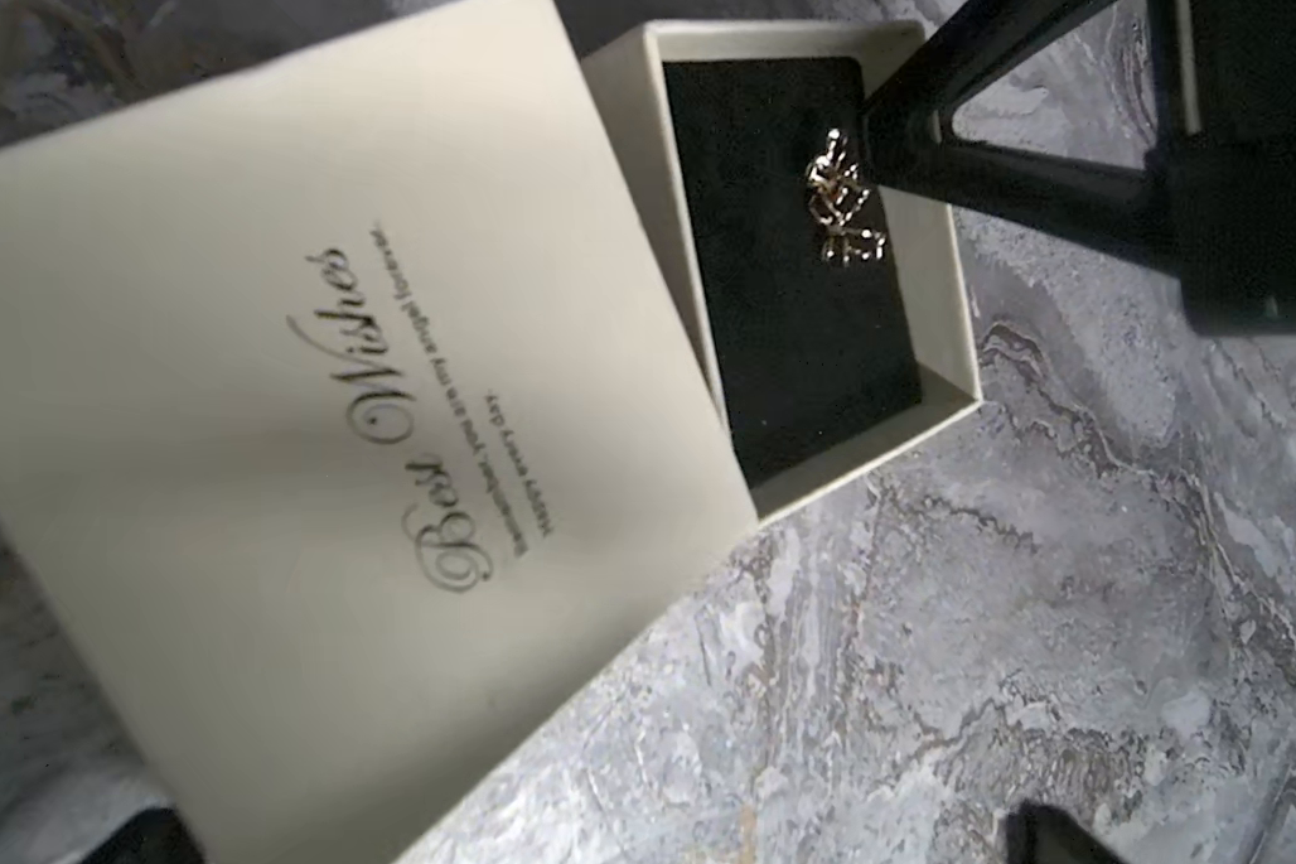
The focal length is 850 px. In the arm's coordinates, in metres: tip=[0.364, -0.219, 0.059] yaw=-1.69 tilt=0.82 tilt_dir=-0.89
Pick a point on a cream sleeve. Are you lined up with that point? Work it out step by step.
Cream sleeve: pixel (266, 452)
Going straight down, the gripper lands at: (428, 747)
Offset right in the picture ≈ -0.036 m
Offset up in the picture ≈ 0.043 m
Picture right, in the arm's axes = (cos(yaw), sin(yaw)) = (cos(-1.69), sin(-1.69)) = (-0.119, -0.993)
Picture up, in the arm's axes = (-sin(yaw), cos(yaw)) = (0.993, -0.119)
Move = offset right * picture right + offset up * picture up = -0.036 * (-0.119, -0.993) + 0.043 * (0.993, -0.119) = (0.047, 0.031) m
Target = tip + move = (0.364, -0.219) + (0.047, 0.031) = (0.411, -0.188) m
Length of the move = sqrt(0.047^2 + 0.031^2) = 0.056 m
Lined up (within 0.02 m)? 0.056 >= 0.02, so no
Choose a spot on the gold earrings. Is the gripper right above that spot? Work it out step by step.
Gold earrings: pixel (841, 213)
Going straight down, the gripper lands at: (428, 747)
Offset right in the picture ≈ 0.082 m
Offset up in the picture ≈ 0.089 m
Picture right, in the arm's axes = (cos(yaw), sin(yaw)) = (cos(-1.69), sin(-1.69)) = (-0.119, -0.993)
Picture up, in the arm's axes = (-sin(yaw), cos(yaw)) = (0.993, -0.119)
Move = offset right * picture right + offset up * picture up = 0.082 * (-0.119, -0.993) + 0.089 * (0.993, -0.119) = (0.079, -0.092) m
Target = tip + move = (0.364, -0.219) + (0.079, -0.092) = (0.443, -0.311) m
Length of the move = sqrt(0.079^2 + (-0.092)^2) = 0.121 m
Lined up (within 0.02 m)? 0.121 >= 0.02, so no
